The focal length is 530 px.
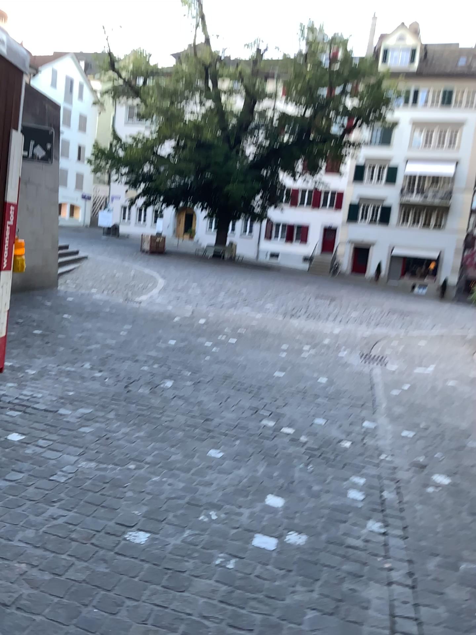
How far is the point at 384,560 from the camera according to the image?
2.43m

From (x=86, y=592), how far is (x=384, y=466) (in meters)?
2.25

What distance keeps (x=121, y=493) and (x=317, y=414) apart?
2.20m

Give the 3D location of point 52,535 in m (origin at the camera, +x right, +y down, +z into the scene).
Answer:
(-0.78, 0.95, 2.22)

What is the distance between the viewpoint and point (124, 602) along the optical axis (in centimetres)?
187

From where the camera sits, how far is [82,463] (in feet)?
9.57

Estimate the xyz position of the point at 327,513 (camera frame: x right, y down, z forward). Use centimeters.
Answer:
(48, 107, 279)

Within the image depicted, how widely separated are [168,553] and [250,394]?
2.50 metres

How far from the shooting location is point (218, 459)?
3.26 metres

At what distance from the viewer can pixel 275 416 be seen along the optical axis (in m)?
4.23

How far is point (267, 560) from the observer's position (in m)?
2.28

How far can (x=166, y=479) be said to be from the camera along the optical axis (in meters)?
2.89

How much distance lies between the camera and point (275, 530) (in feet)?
8.32

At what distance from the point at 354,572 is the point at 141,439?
1.60m

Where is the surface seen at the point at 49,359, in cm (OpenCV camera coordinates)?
(-170, 45, 480)

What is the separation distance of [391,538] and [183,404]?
1.97 m

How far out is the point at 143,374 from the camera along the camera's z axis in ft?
15.4
